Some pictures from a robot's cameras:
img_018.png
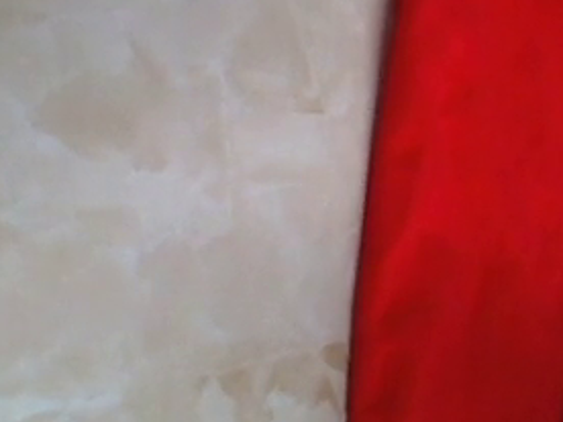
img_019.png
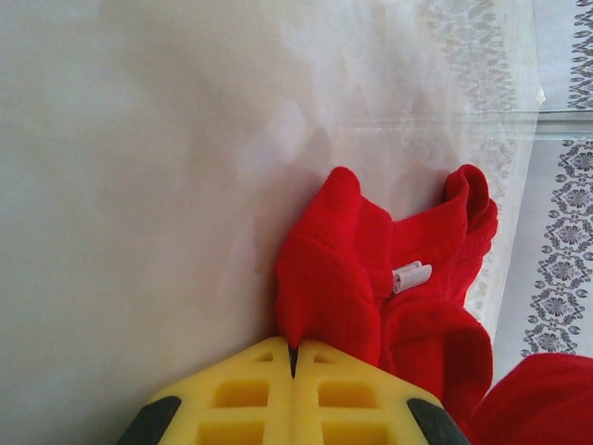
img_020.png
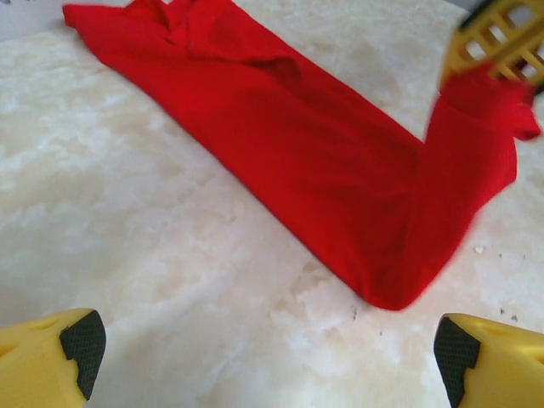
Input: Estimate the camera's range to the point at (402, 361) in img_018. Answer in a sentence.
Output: The camera is 23.8 centimeters from the point at (402, 361) in img_018.
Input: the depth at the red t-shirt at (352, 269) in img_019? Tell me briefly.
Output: 8.8 centimeters or so.
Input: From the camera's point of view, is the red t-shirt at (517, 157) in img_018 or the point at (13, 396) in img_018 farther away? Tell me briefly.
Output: the red t-shirt at (517, 157) in img_018
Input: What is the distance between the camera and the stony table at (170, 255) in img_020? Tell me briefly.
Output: About 23.6 centimeters from the camera.
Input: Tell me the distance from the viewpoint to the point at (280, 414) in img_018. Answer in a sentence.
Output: The camera is 21.4 centimeters from the point at (280, 414) in img_018.
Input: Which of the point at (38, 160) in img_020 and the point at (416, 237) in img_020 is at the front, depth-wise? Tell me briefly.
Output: the point at (416, 237) in img_020
